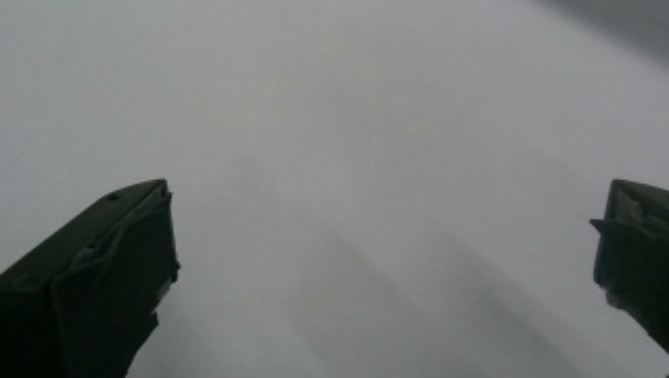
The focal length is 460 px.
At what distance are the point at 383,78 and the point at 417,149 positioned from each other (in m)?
0.03

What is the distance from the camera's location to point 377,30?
0.17 m

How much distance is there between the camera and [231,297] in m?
0.13

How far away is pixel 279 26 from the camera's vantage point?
17.5cm

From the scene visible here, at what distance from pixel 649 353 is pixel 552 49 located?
0.342 feet

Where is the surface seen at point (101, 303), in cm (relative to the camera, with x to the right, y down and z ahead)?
(-3.5, 1.7, 6.9)

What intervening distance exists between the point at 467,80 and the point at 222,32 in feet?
0.31

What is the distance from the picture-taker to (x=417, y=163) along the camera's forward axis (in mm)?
145

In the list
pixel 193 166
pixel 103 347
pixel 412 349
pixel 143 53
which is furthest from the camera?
pixel 143 53

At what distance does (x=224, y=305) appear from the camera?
0.425 ft

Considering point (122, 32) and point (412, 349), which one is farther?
point (122, 32)

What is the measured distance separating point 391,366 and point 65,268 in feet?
0.28

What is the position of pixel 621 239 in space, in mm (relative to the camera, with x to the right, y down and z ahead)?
(52, 9, 81)

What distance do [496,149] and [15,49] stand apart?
18.5cm

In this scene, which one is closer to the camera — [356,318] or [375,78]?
[356,318]

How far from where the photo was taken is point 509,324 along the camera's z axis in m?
0.12

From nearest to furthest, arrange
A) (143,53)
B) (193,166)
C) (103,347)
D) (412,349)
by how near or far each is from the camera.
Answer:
(103,347) < (412,349) < (193,166) < (143,53)

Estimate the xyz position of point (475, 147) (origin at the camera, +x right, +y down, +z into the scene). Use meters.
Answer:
(0.046, -0.014, 0.147)

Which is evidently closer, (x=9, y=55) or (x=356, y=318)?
(x=356, y=318)

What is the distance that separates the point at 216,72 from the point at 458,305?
116mm

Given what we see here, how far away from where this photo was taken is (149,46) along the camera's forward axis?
0.17 m

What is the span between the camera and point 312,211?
140 mm

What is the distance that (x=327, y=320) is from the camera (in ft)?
0.41
